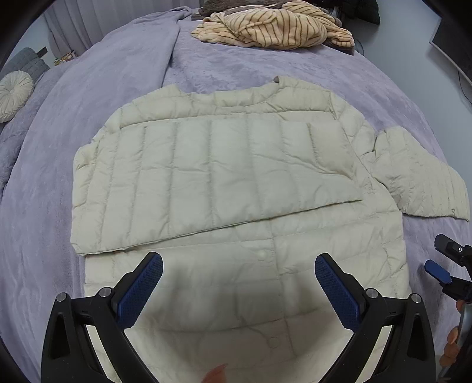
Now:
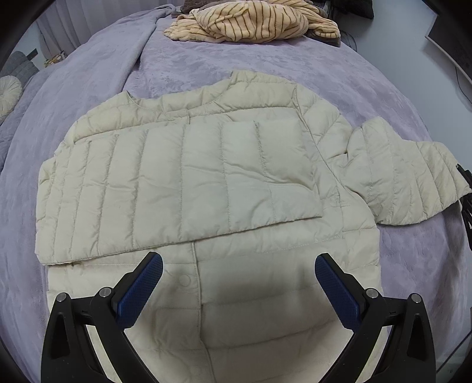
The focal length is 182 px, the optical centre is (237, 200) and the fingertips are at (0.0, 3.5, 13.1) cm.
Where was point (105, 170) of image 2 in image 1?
[170, 154]
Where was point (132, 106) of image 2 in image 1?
[186, 98]
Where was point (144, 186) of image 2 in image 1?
[218, 170]
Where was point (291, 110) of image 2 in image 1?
[329, 114]
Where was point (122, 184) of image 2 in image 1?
[193, 167]
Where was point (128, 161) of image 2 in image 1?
[197, 147]
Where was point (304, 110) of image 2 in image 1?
[338, 114]
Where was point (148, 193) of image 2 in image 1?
[221, 177]
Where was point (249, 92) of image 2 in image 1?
[296, 96]
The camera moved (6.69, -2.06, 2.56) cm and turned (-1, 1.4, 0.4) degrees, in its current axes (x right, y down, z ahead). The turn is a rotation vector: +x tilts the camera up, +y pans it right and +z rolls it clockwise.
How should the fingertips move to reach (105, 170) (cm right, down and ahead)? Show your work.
In image 1: (170, 154)
Lens distortion: too large to triangulate
Estimated depth ≈ 16.1 cm
Right of the camera ≈ -14.7 cm
Down from the camera ≈ -3.3 cm
Offset = (right, down, depth) − fingertips = (-14.7, -3.3, 16.1) − (0.0, 3.5, 13.1) = (-14.7, -6.8, 3.0) cm
Is that point where the fingertips would close? no
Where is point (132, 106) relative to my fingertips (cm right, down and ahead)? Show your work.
In image 1: (186, 98)
Lens distortion: too large to triangulate
Estimated depth ≈ 20.1 cm
Right of the camera ≈ -14.9 cm
Down from the camera ≈ -13.4 cm
Offset = (right, down, depth) − fingertips = (-14.9, -13.4, 20.1) − (0.0, 3.5, 13.1) = (-14.9, -16.9, 7.0) cm
Is that point where the fingertips would close? no
